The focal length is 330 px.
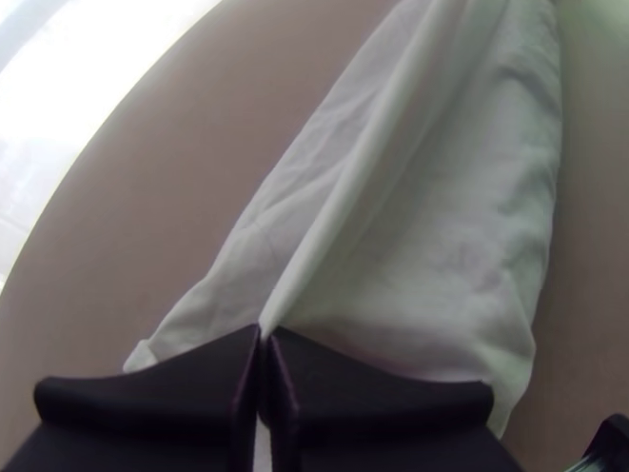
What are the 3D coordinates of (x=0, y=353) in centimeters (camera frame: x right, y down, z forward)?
(-30.4, 11.7, 19.6)

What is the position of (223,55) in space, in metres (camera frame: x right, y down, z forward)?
(-0.079, -0.170, 0.266)

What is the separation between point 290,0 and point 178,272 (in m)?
0.300

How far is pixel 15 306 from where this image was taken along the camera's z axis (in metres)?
0.212

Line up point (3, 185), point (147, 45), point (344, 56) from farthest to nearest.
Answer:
point (147, 45), point (3, 185), point (344, 56)

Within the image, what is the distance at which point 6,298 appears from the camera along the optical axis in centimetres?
22.2

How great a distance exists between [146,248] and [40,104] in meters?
0.326

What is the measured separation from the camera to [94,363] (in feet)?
0.552

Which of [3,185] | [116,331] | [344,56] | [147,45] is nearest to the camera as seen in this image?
[116,331]

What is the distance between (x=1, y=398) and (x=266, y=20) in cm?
46.2

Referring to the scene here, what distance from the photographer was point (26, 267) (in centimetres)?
22.8

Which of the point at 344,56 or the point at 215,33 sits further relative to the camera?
the point at 215,33

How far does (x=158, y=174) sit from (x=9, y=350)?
23.0 cm

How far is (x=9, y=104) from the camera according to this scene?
0.260 m

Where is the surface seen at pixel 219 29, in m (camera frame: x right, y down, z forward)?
(-0.093, -0.226, 0.294)

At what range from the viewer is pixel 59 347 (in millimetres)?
180

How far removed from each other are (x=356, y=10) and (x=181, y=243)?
25.1 cm

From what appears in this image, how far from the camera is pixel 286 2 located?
11.21 inches

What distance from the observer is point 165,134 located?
0.777 ft

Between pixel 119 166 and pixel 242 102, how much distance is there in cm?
11.9

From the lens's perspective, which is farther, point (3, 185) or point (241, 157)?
point (3, 185)

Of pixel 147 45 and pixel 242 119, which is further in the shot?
pixel 147 45

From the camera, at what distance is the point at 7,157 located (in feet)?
0.919
